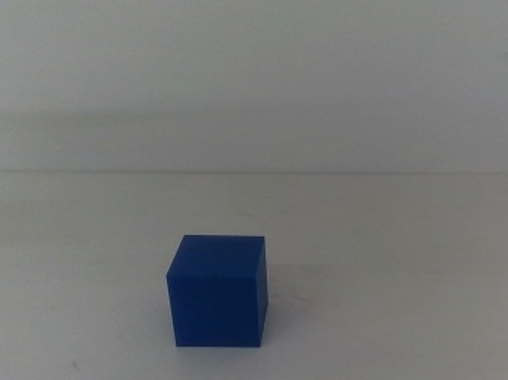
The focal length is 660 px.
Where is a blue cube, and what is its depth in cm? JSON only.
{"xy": [218, 285], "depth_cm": 38.3}
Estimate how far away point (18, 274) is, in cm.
47.2
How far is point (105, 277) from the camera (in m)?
0.475
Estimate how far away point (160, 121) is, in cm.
63.5
